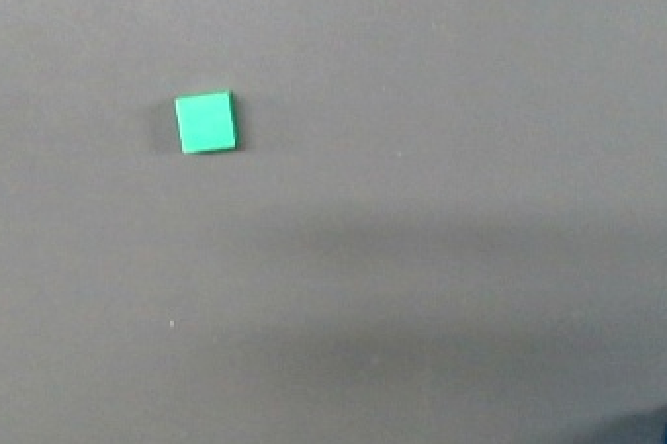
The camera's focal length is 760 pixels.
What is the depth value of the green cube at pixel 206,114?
Roughly 51.0 centimeters.

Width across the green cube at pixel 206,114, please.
Roughly 3.7 centimeters.

